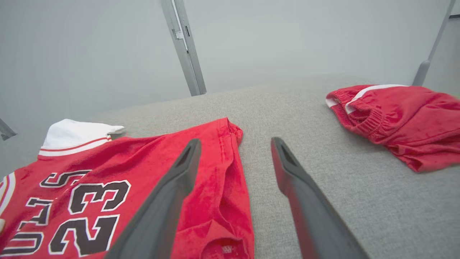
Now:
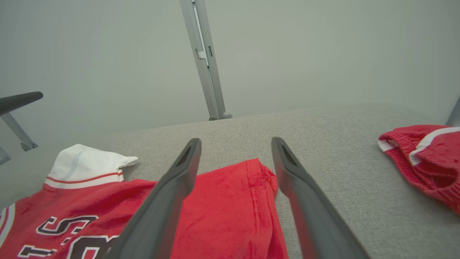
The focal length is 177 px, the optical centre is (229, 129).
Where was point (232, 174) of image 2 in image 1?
[205, 130]
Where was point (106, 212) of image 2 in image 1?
[99, 164]
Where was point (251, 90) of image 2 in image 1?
[230, 69]
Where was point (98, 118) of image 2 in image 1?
[80, 103]
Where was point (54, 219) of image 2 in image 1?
[54, 174]
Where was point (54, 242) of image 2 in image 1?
[56, 193]
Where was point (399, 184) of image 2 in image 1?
[336, 129]
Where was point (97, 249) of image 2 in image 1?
[94, 193]
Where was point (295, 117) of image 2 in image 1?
[264, 87]
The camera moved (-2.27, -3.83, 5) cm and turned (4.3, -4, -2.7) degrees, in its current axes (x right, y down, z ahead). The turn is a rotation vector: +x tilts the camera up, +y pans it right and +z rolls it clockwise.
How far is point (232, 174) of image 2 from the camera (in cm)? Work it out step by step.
Same point in image 1: (205, 130)
Lens distortion: small
Corrected for the turn = (205, 130) rotated by (-4.3, 4, 2.7) degrees = (217, 142)
Shift in y = 142 − 174 = -32 px
Pixels from centre = 142 − 129 = 13 px
Depth = (focal length × move down − pixels from centre × move ahead) ÷ shift = (177 × (-3.83) − 13 × 5) ÷ (-32) = (-677.91 − 65) ÷ (-32) = -742.91 ÷ (-32) = 23.2 cm
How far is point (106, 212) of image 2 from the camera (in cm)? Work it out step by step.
Same point in image 1: (99, 164)
Lens distortion: small
Corrected for the turn = (99, 164) rotated by (-4.3, 4, 2.7) degrees = (114, 170)
Shift in y = 170 − 212 = -42 px
Pixels from centre = 170 − 129 = 41 px
Depth = (focal length × move down − pixels from centre × move ahead) ÷ shift = (177 × (-3.83) − 41 × 5) ÷ (-42) = (-677.91 − 205) ÷ (-42) = -882.91 ÷ (-42) = 21.0 cm
